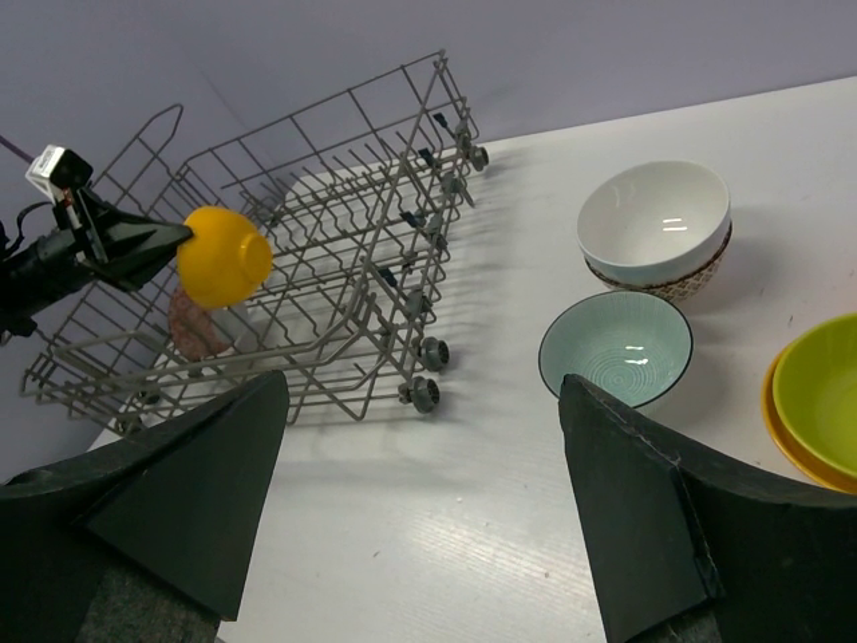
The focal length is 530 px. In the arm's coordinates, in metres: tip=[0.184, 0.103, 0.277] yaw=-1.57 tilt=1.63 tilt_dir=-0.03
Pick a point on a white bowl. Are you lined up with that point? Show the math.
White bowl: at (656, 221)
Going straight down, the gripper lands at: (634, 619)
Gap right in the image ~ 0.099 m
Gap up in the image ~ 0.280 m
Image right, in the arm's axes = (cos(yaw), sin(yaw)) = (cos(-1.57), sin(-1.57)) = (0.001, -1.000)
Image up, in the arm's axes = (-sin(yaw), cos(yaw)) = (1.000, 0.001)
Move = gap right * image right + gap up * image up = 0.099 * (0.001, -1.000) + 0.280 * (1.000, 0.001) = (0.280, -0.099) m
New position = tip + move = (0.184, 0.103) + (0.280, -0.099) = (0.464, 0.004) m
Distance to move = sqrt(0.280**2 + (-0.099)**2) = 0.297 m
Lined up (within 0.02 m)? 0.297 >= 0.02, so no
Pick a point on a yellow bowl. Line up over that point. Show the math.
Yellow bowl: at (817, 371)
Going straight down, the gripper lands at: (634, 619)
Gap right in the image ~ 0.150 m
Gap up in the image ~ 0.115 m
Image right, in the arm's axes = (cos(yaw), sin(yaw)) = (cos(-1.57), sin(-1.57)) = (0.001, -1.000)
Image up, in the arm's axes = (-sin(yaw), cos(yaw)) = (1.000, 0.001)
Move = gap right * image right + gap up * image up = 0.150 * (0.001, -1.000) + 0.115 * (1.000, 0.001) = (0.115, -0.150) m
New position = tip + move = (0.184, 0.103) + (0.115, -0.150) = (0.299, -0.047) m
Distance to move = sqrt(0.115**2 + (-0.150)**2) = 0.189 m
Lined up before moving (within 0.02 m)? 0.189 >= 0.02, so no
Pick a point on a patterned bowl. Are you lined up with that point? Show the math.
Patterned bowl: at (676, 291)
Going straight down, the gripper lands at: (634, 619)
Gap right in the image ~ 0.093 m
Gap up in the image ~ 0.209 m
Image right, in the arm's axes = (cos(yaw), sin(yaw)) = (cos(-1.57), sin(-1.57)) = (0.001, -1.000)
Image up, in the arm's axes = (-sin(yaw), cos(yaw)) = (1.000, 0.001)
Move = gap right * image right + gap up * image up = 0.093 * (0.001, -1.000) + 0.209 * (1.000, 0.001) = (0.209, -0.093) m
New position = tip + move = (0.184, 0.103) + (0.209, -0.093) = (0.393, 0.010) m
Distance to move = sqrt(0.209**2 + (-0.093)**2) = 0.229 m
Lined up (within 0.02 m)? 0.229 >= 0.02, so no
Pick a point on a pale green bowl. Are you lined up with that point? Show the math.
Pale green bowl: at (626, 340)
Going straight down, the gripper lands at: (634, 619)
Gap right in the image ~ 0.045 m
Gap up in the image ~ 0.185 m
Image right, in the arm's axes = (cos(yaw), sin(yaw)) = (cos(-1.57), sin(-1.57)) = (0.001, -1.000)
Image up, in the arm's axes = (-sin(yaw), cos(yaw)) = (1.000, 0.001)
Move = gap right * image right + gap up * image up = 0.045 * (0.001, -1.000) + 0.185 * (1.000, 0.001) = (0.185, -0.045) m
New position = tip + move = (0.184, 0.103) + (0.185, -0.045) = (0.369, 0.058) m
Distance to move = sqrt(0.185**2 + (-0.045)**2) = 0.190 m
Lined up (within 0.02 m)? 0.190 >= 0.02, so no
